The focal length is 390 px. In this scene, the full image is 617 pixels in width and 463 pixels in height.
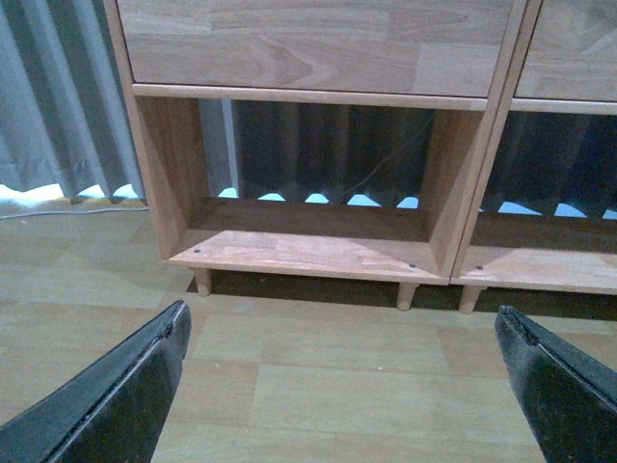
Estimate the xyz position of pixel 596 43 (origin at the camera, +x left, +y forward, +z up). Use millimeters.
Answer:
(-404, 536, 271)

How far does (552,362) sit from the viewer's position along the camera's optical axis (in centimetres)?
8.0

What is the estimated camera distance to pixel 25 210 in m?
1.18

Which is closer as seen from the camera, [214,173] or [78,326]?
[78,326]

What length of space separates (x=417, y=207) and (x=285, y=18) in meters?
0.60

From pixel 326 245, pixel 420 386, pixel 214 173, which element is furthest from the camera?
pixel 214 173

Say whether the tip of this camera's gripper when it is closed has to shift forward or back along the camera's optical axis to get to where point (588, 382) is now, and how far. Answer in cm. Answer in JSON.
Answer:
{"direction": "back", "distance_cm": 2.9}

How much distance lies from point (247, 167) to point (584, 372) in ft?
3.42

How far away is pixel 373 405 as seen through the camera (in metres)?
0.69

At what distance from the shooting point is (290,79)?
0.58 metres

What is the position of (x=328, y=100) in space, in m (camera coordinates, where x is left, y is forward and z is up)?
(-0.031, 0.595, 0.211)

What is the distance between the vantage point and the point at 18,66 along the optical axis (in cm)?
98.9

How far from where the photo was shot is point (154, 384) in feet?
0.27

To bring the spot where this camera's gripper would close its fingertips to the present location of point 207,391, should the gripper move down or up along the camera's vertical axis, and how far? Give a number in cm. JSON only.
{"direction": "down", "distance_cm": 26.1}

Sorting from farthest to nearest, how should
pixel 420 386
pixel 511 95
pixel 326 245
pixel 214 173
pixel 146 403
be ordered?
pixel 214 173 → pixel 326 245 → pixel 420 386 → pixel 511 95 → pixel 146 403

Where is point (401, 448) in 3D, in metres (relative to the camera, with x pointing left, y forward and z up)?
(-0.152, 0.622, -0.343)

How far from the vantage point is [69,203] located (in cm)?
123.3

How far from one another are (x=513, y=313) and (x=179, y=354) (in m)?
0.08

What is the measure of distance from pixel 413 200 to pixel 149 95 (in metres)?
0.72

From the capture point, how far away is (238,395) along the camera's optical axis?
0.69 meters

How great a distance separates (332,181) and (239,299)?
411 millimetres

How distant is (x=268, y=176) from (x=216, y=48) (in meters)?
0.52

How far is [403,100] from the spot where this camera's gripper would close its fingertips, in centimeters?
55.6

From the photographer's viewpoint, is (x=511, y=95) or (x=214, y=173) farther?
(x=214, y=173)

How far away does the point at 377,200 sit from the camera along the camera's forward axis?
1089mm

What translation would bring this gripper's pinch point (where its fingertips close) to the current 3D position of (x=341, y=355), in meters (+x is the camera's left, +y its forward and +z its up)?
(-0.059, 0.677, -0.218)

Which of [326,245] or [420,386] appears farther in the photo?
[326,245]
